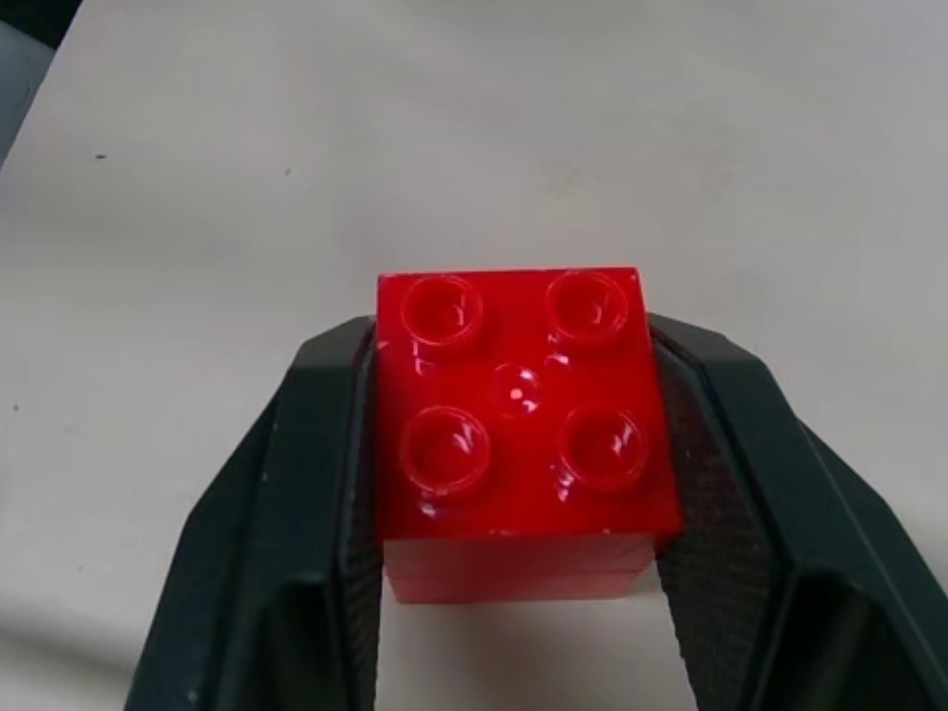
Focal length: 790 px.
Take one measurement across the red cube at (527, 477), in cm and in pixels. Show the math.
Actual size ≈ 3.8 cm
Endpoints: (522, 272), (531, 597)
Size in pixels = √((531 - 522)² + (597 - 272)²) = 325 px
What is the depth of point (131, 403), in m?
0.118
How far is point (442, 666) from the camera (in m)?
0.094
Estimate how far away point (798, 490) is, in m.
0.064
